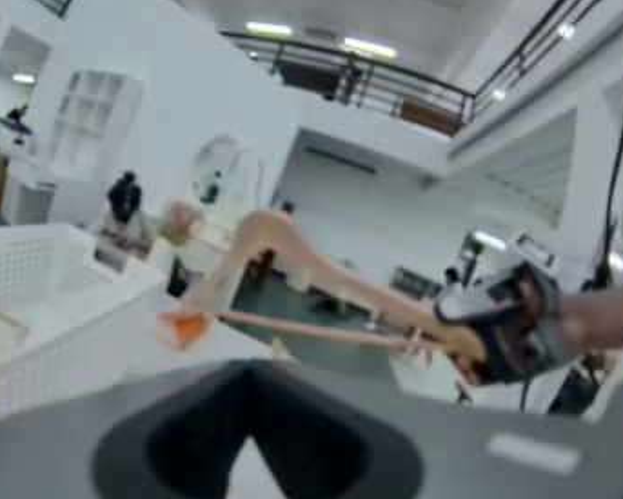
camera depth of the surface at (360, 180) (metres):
4.43
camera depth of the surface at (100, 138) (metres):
2.00
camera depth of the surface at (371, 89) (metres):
3.78
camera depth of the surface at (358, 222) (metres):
4.50
